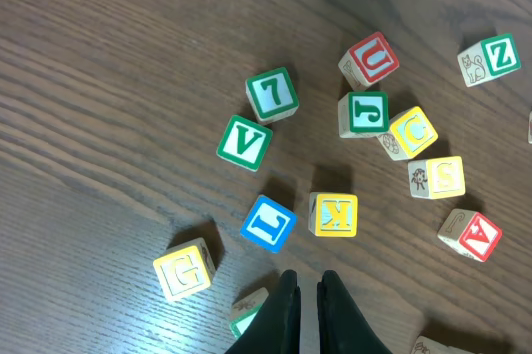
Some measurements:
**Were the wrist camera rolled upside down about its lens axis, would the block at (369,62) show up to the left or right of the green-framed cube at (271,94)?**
left

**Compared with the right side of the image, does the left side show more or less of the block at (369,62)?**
less

